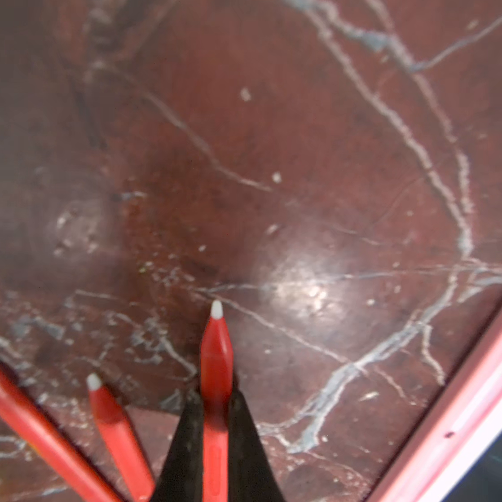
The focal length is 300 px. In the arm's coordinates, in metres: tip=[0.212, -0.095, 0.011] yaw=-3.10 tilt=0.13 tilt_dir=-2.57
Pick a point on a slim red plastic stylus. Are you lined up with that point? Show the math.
Slim red plastic stylus: pixel (215, 351)
Where the gripper would land: (214, 402)
Error right in the image ~ 0.000 m
Error up in the image ~ 0.022 m
Image right, in the arm's axes = (cos(yaw), sin(yaw)) = (cos(-3.10), sin(-3.10)) = (-0.999, -0.042)
Image up, in the arm's axes = (-sin(yaw), cos(yaw)) = (0.042, -0.999)
Move = error right * image right + error up * image up = 0.000 * (-0.999, -0.042) + 0.022 * (0.042, -0.999) = (0.001, -0.022) m
Goal = tip + move = (0.212, -0.095) + (0.001, -0.022) = (0.213, -0.117) m
Distance to move = sqrt(0.001**2 + (-0.022)**2) = 0.022 m
Lined up (within 0.02 m)? 0.022 >= 0.02, so no
